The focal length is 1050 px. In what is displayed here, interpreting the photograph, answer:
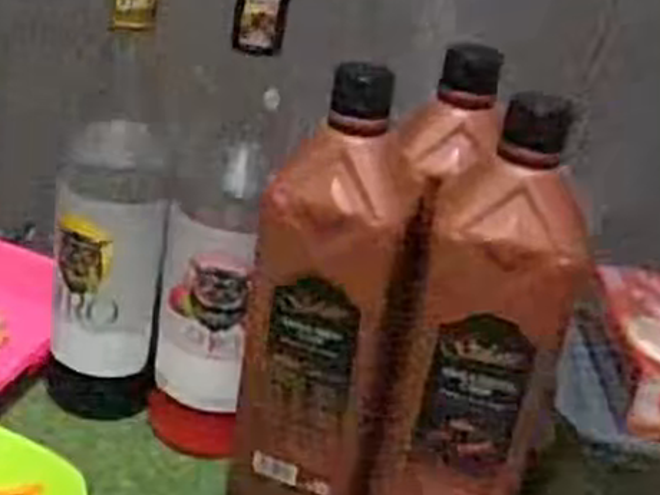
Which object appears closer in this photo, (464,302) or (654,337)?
(464,302)

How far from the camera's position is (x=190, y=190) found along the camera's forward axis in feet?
2.02

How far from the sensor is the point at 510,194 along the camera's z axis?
51.5cm

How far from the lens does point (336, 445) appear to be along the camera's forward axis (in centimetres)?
57.1

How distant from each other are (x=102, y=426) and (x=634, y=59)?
4.174ft

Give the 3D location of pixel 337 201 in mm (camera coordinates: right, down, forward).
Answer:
(2, -22, 519)

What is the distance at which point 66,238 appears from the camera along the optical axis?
616 millimetres

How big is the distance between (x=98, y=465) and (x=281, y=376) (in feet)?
0.49

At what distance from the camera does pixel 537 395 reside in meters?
0.55

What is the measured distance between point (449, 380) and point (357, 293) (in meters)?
0.06

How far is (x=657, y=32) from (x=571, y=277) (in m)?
1.26

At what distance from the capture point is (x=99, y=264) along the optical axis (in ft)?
2.02

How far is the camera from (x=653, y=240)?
1773mm

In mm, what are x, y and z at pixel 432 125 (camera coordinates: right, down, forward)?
(54, -67, 595)

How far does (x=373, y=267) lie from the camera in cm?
52.5

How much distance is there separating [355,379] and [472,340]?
0.06 metres

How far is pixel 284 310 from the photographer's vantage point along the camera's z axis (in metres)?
0.55

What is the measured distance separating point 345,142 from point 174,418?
22.7cm

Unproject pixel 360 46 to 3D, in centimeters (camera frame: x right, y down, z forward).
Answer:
(4.7, -33.4, 177.5)

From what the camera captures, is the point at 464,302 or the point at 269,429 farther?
the point at 269,429
